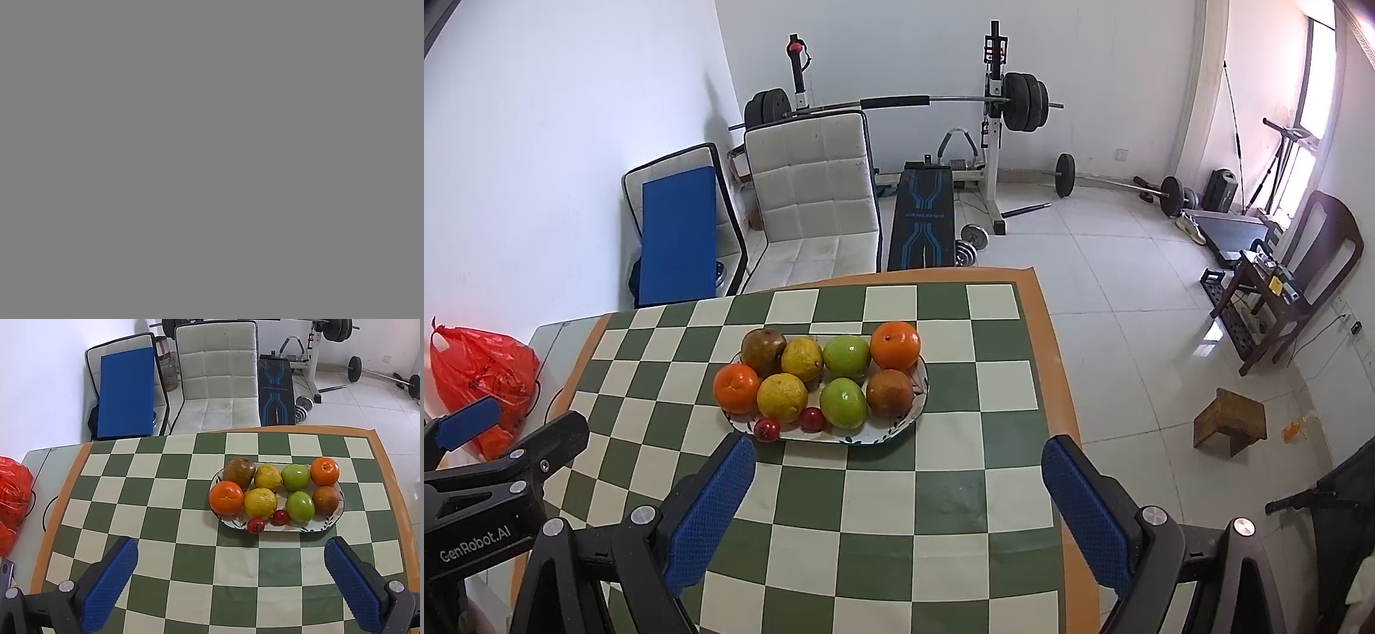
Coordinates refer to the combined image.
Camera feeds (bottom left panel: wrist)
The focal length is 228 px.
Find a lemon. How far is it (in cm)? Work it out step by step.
Location: (268, 477)
Edges: (255, 474), (282, 480)
Apparent size = sqrt((282 - 255)^2 + (480 - 474)^2) = 28 px
True size ≈ 5.4 cm
Distance from the camera = focal length * true size / apparent size = 228 * 5.4 / 28 = 44.0 cm
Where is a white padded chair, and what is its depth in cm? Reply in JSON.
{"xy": [219, 375], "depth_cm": 111.7}
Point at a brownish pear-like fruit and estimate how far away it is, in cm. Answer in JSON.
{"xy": [239, 471], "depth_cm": 43.9}
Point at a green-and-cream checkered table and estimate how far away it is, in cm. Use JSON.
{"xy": [190, 590], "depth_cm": 37.0}
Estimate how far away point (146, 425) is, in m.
1.018
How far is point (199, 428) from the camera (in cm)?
107.4
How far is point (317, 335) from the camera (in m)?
1.628
